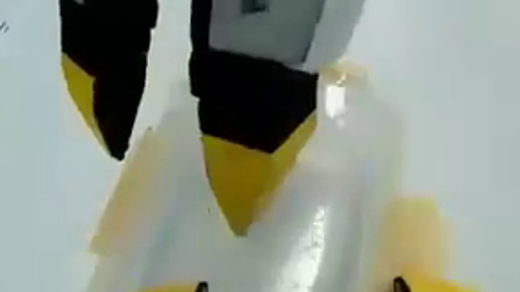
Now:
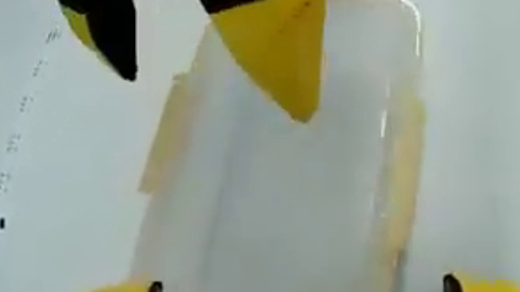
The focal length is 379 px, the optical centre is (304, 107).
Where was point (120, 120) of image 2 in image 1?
[56, 145]
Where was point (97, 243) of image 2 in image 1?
[15, 273]
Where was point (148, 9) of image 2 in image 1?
hidden
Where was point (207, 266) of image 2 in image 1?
out of view
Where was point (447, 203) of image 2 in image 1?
out of view
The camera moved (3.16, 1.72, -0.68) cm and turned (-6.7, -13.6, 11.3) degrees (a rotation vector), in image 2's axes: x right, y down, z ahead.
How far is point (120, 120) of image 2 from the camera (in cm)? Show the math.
Same point in image 1: (56, 145)
Lens distortion: too large to triangulate
Estimated depth ≈ 27.2 cm
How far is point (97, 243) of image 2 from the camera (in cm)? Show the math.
Same point in image 1: (15, 273)
Lens distortion: too large to triangulate
Estimated depth ≈ 23.4 cm
